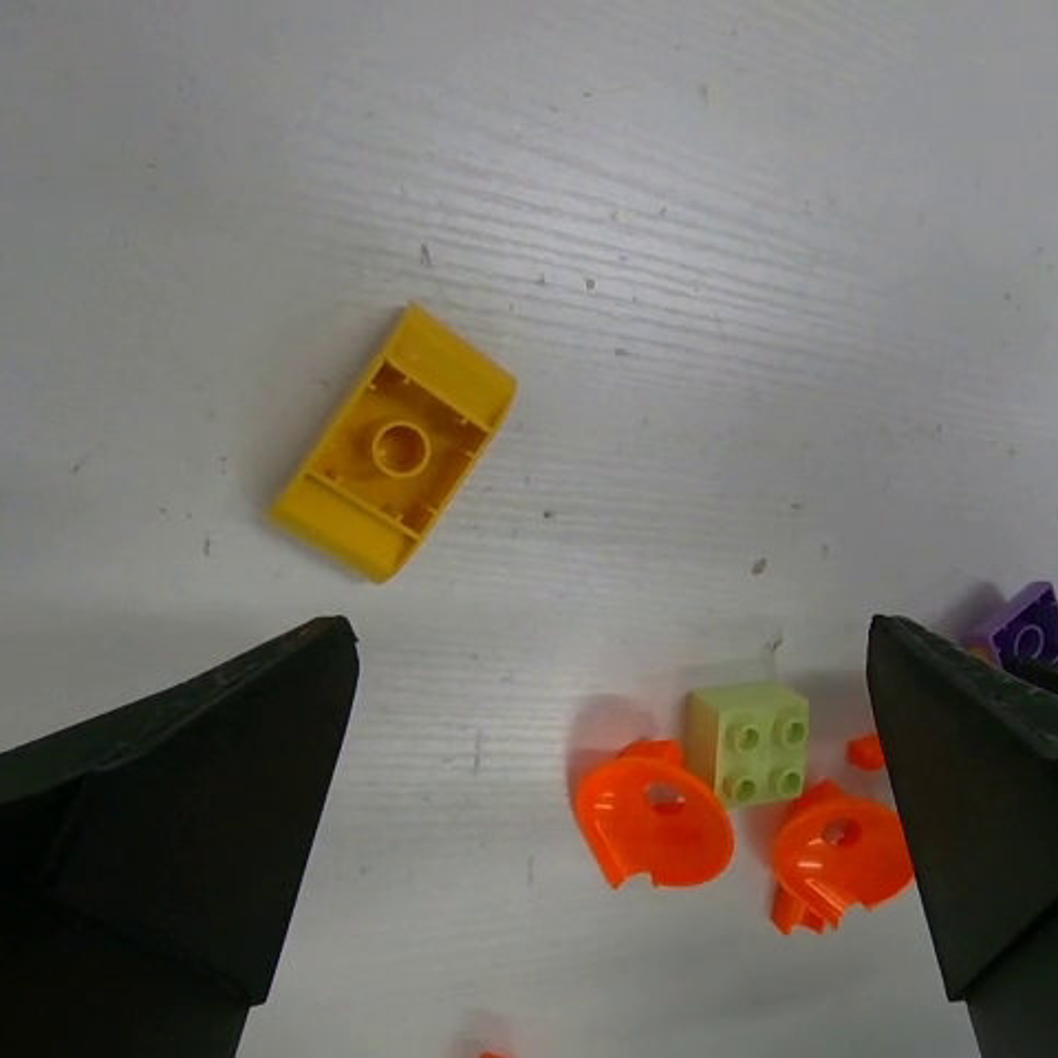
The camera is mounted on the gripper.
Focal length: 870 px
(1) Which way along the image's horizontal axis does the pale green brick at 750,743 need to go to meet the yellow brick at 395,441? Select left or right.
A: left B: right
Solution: A
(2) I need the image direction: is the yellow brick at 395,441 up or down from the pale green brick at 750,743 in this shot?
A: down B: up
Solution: B
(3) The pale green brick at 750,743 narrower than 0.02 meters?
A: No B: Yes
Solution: A
